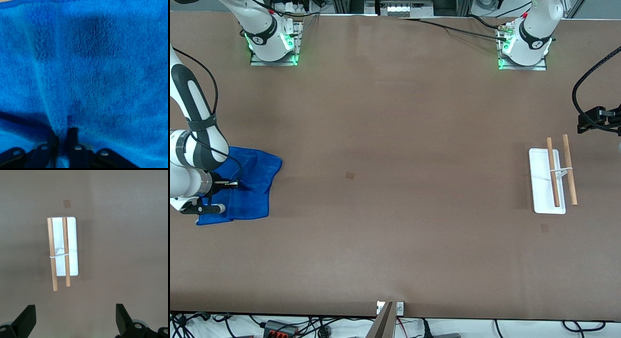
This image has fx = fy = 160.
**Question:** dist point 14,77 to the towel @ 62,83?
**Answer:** 1.8 inches

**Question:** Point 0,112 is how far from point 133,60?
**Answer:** 5.6 inches

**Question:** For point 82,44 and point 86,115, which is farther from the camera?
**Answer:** point 86,115

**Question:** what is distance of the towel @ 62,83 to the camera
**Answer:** 5.6 inches

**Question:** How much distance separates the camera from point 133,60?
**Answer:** 5.6 inches

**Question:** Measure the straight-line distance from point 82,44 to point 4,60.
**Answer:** 2.8 inches

